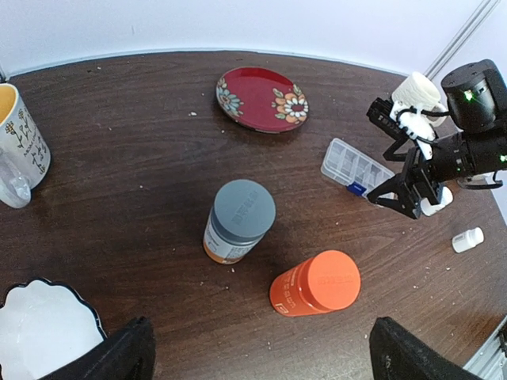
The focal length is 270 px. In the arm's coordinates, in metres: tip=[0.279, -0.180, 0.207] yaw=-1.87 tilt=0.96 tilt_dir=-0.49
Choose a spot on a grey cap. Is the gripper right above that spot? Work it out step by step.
Grey cap: at (243, 214)
Spot straight below the gripper: (213, 333)
Offset right in the image ≈ 0.007 m
Offset up in the image ≈ 0.093 m
Image right, in the arm's axes = (cos(yaw), sin(yaw)) = (cos(-1.87), sin(-1.87)) = (-0.295, -0.956)
Image up, in the arm's axes = (-sin(yaw), cos(yaw)) = (0.956, -0.295)
Move = offset right × image right + offset up × image up = 0.007 × (-0.295, -0.956) + 0.093 × (0.956, -0.295) = (0.087, -0.034) m
New position = tip + move = (0.279, -0.180) + (0.087, -0.034) = (0.366, -0.214) m
Distance to move = √(0.087² + (-0.034)²) = 0.093 m
Lined up (within 0.02 m)? 0.093 ≥ 0.02, so no
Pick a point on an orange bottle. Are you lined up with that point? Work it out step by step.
Orange bottle: at (322, 285)
Spot straight below the gripper: (213, 333)
Offset right in the image ≈ 0.075 m
Offset up in the image ≈ 0.040 m
Image right, in the arm's axes = (cos(yaw), sin(yaw)) = (cos(-1.87), sin(-1.87)) = (-0.295, -0.956)
Image up, in the arm's axes = (-sin(yaw), cos(yaw)) = (0.956, -0.295)
Move = offset right × image right + offset up × image up = 0.075 × (-0.295, -0.956) + 0.040 × (0.956, -0.295) = (0.016, -0.084) m
New position = tip + move = (0.279, -0.180) + (0.016, -0.084) = (0.295, -0.264) m
Distance to move = √(0.016² + (-0.084)²) = 0.086 m
Lined up (within 0.02 m)? 0.086 ≥ 0.02, so no
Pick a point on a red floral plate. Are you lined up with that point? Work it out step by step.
Red floral plate: at (257, 96)
Spot straight below the gripper: (213, 333)
Offset right in the image ≈ 0.039 m
Offset up in the image ≈ 0.356 m
Image right, in the arm's axes = (cos(yaw), sin(yaw)) = (cos(-1.87), sin(-1.87)) = (-0.295, -0.956)
Image up, in the arm's axes = (-sin(yaw), cos(yaw)) = (0.956, -0.295)
Move = offset right × image right + offset up × image up = 0.039 × (-0.295, -0.956) + 0.356 × (0.956, -0.295) = (0.329, -0.142) m
New position = tip + move = (0.279, -0.180) + (0.329, -0.142) = (0.608, -0.322) m
Distance to move = √(0.329² + (-0.142)²) = 0.358 m
Lined up (within 0.02 m)? 0.358 ≥ 0.02, so no
